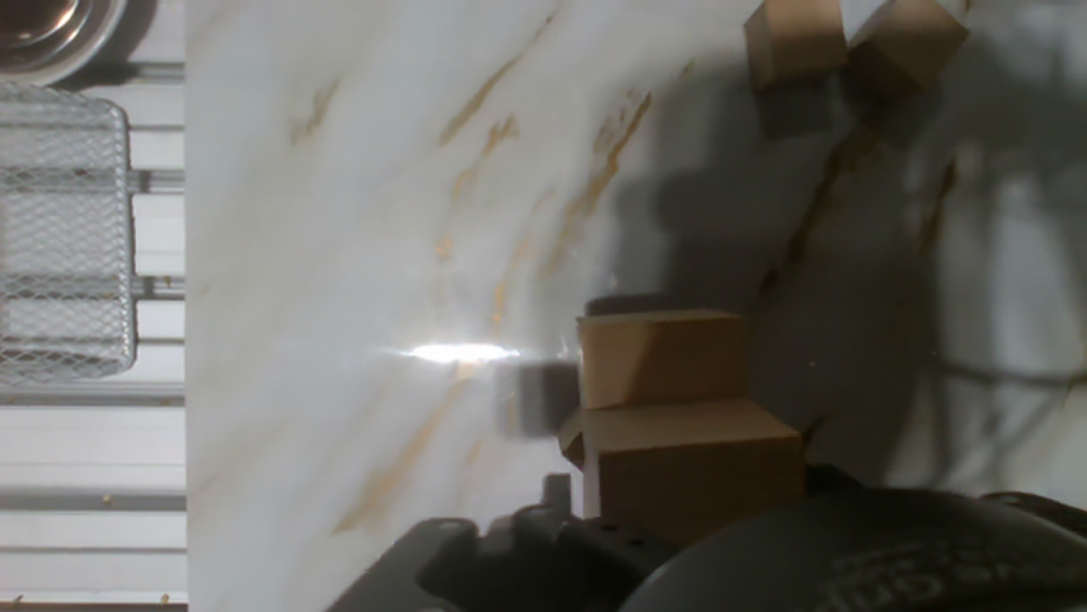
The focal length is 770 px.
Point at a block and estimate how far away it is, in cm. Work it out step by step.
Position in the image: (663, 357)
Endpoints: (583, 363), (742, 351)
Apparent size = √((742 − 583)² + (363 − 351)²) = 159 px
Actual size ≈ 4.9 cm
Distance = focal length × actual size ÷ apparent size = 770 × 4.9 ÷ 159 = 23.7 cm
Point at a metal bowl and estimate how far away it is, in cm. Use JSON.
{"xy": [55, 31], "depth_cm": 30.5}
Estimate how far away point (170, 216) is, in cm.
32.6
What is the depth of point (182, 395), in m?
0.329
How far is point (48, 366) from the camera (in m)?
0.326
